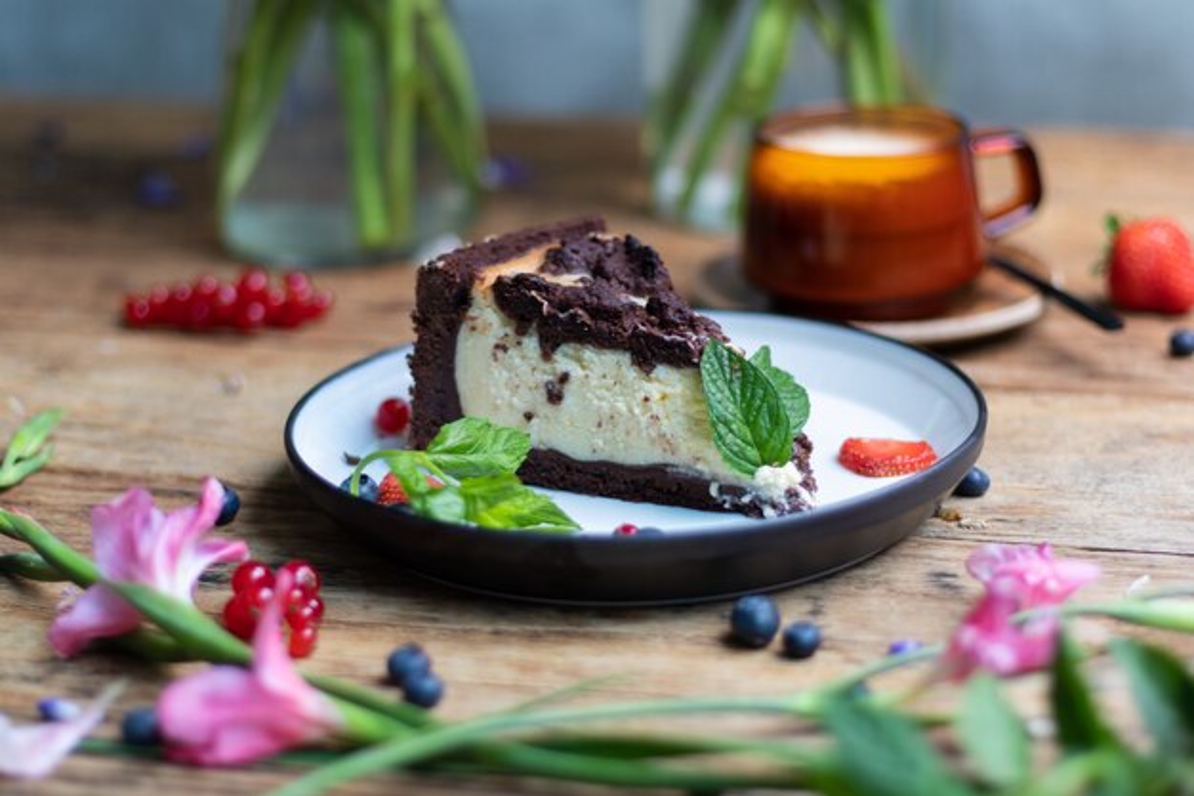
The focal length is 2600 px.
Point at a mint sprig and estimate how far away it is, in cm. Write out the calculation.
Pixel: (472, 480)
Opposite edges: (370, 453), (575, 522)
Size in pixels = sqrt((575 - 370)^2 + (522 - 453)^2) = 216 px
Physical size: about 6.3 cm
Depth = focal length * physical size / size in pixels = 2600 * 6.3 / 216 = 75.8 cm
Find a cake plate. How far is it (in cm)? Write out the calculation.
Pixel: (691, 535)
Opposite edges: (319, 506), (977, 449)
Size in pixels = sqrt((977 - 319)^2 + (506 - 449)^2) = 660 px
Physical size: about 19.6 cm
Depth = focal length * physical size / size in pixels = 2600 * 19.6 / 660 = 77.2 cm
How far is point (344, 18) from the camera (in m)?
1.046
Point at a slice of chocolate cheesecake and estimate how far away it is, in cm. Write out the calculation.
Pixel: (582, 371)
Opposite edges: (422, 268), (803, 508)
Size in pixels = sqrt((803 - 422)^2 + (508 - 268)^2) = 450 px
Physical size: about 14.7 cm
Depth = focal length * physical size / size in pixels = 2600 * 14.7 / 450 = 84.9 cm
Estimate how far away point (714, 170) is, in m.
1.122
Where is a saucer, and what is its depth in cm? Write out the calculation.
Pixel: (935, 331)
Opposite edges: (691, 289), (1042, 308)
Size in pixels = sqrt((1042 - 691)^2 + (308 - 289)^2) = 352 px
Physical size: about 13.3 cm
Depth = focal length * physical size / size in pixels = 2600 * 13.3 / 352 = 98.2 cm
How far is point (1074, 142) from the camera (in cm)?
126.2
